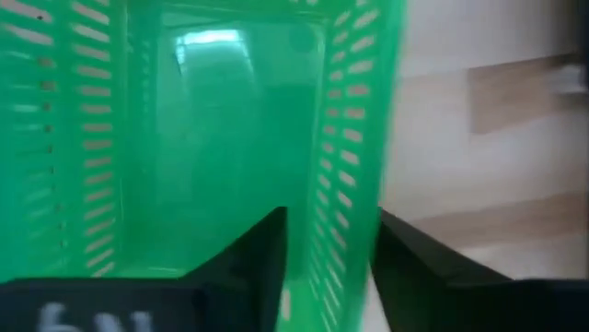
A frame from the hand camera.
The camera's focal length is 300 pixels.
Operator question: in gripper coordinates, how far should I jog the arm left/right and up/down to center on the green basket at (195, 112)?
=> Move the gripper 5.7 cm left and 3.2 cm up.
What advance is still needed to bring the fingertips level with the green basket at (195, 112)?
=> 3.8 cm.
